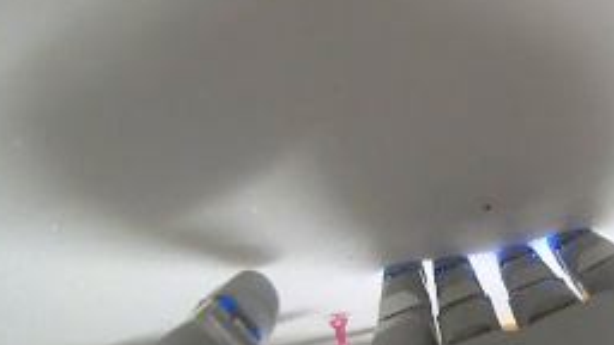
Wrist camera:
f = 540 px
| nearest to cam (the surface at (346, 207)|the surface at (284, 29)) | surface at (284, 29) |
| distance the surface at (569, 144) to the surface at (401, 147) (centimetres) | 2.8 |
| the surface at (229, 176) camera distance (centimetres) | 9.3 |
